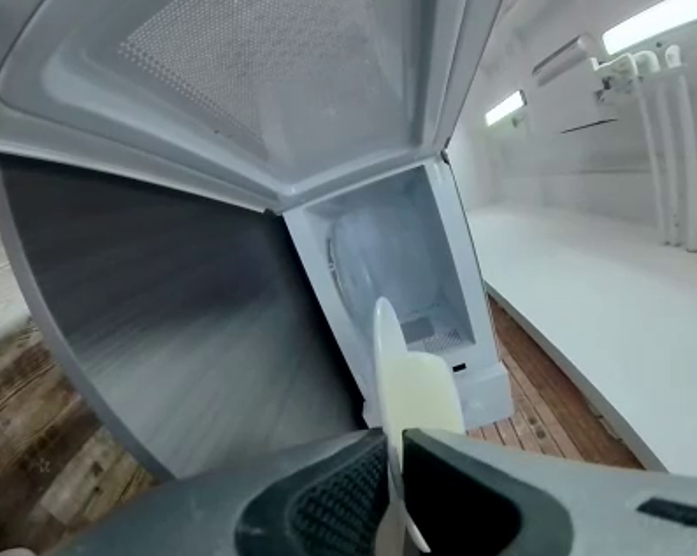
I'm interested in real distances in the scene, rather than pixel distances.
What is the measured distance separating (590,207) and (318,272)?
11.101 feet

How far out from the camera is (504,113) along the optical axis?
9.679ft

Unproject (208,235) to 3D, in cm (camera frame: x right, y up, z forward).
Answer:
(-12.5, 3.8, 22.8)

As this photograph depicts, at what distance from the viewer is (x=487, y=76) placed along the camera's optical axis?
373.7cm

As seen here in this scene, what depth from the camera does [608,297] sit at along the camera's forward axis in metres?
1.001

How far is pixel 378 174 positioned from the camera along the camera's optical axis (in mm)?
341

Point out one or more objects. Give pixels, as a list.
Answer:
- plate (387,370)

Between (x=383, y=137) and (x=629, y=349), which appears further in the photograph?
(x=629, y=349)

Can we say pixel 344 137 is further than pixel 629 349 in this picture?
No

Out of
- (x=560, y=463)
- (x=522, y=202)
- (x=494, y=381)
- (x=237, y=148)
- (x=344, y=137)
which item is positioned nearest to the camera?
(x=560, y=463)

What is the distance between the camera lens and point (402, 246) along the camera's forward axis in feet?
2.103

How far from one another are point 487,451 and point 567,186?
382.7cm

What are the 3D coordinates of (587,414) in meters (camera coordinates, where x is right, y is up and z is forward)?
(0.881, -0.511, 0.669)

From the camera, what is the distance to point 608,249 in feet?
4.617

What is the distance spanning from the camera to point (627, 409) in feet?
1.635

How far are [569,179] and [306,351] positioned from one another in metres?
3.696

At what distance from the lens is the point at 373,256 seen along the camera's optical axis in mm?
663

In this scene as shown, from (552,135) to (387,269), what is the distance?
3580mm
